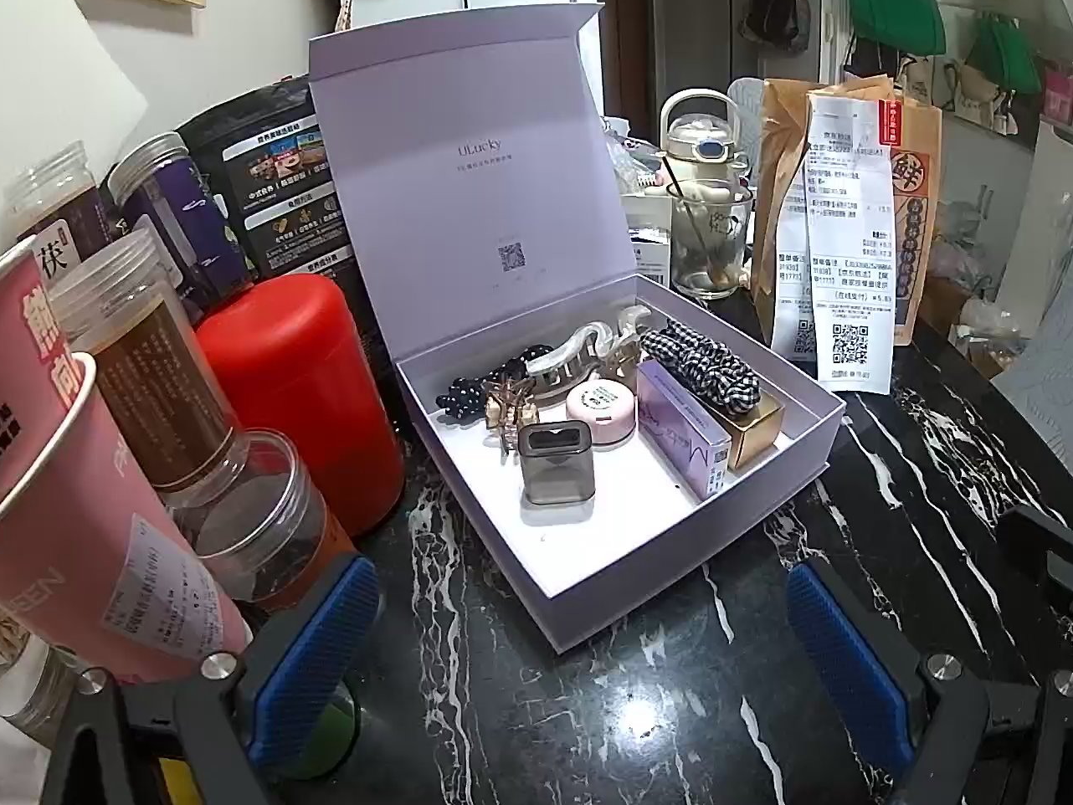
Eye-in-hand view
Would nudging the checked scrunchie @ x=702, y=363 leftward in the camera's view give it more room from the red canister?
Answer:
no
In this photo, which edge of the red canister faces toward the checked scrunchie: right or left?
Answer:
right
